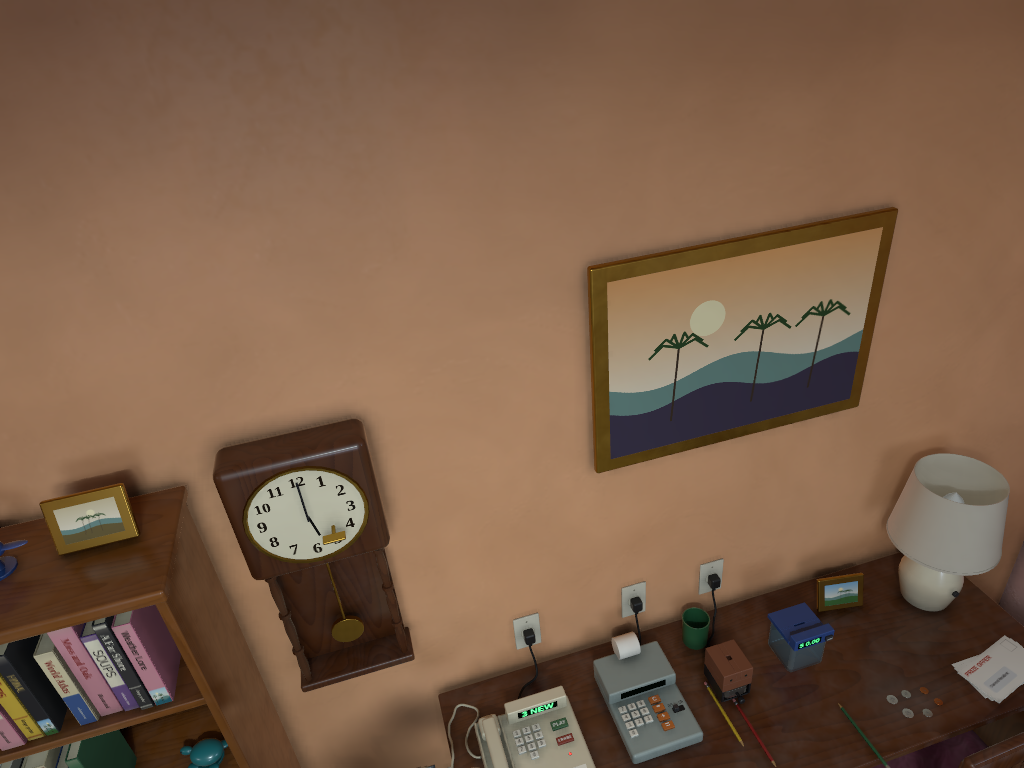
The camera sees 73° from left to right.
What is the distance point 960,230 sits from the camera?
1.558 metres

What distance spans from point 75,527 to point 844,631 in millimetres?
1818

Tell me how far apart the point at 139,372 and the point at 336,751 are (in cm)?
118.8

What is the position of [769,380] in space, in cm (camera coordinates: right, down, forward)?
(59.3, -0.8, 158.9)

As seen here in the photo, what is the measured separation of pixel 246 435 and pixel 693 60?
1062mm

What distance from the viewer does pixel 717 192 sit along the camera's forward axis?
1342 millimetres

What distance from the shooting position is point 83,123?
1.004 meters

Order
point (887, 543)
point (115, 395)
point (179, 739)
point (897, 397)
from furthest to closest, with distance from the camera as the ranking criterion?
point (887, 543), point (897, 397), point (179, 739), point (115, 395)

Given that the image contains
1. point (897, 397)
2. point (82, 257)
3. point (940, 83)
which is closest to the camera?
point (82, 257)

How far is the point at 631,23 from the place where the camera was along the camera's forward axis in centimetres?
114.7

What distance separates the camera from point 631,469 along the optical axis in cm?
163.2

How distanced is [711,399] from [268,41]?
1.120 metres

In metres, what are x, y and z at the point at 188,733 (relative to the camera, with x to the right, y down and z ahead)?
(-0.715, 0.773, 1.526)

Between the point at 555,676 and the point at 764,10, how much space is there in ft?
5.183

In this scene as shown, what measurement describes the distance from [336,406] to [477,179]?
0.507 m

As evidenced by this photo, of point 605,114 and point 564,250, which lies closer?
point 605,114

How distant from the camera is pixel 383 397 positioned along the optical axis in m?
1.357

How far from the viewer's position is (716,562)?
1.873 m

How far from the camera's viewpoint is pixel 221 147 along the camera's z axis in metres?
1.068

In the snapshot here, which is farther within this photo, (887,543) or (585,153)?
(887,543)

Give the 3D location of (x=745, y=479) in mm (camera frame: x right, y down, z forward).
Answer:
(595, 243, 1757)

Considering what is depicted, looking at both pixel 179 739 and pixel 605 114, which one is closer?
pixel 605 114

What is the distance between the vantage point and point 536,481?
1.569 metres
